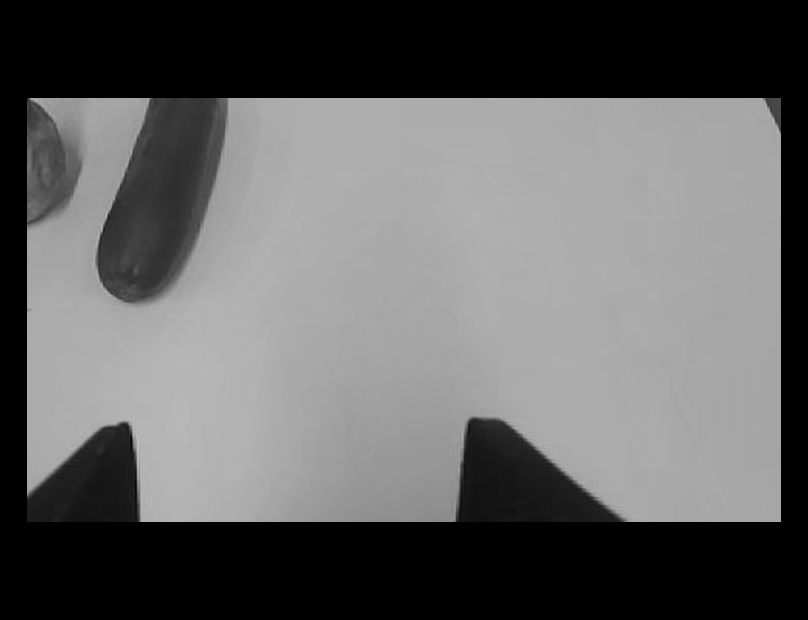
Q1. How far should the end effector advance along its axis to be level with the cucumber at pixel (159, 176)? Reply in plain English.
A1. Still 0.301 metres.

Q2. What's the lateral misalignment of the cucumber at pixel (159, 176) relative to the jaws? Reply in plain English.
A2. For the cucumber at pixel (159, 176): 0.068 metres left.

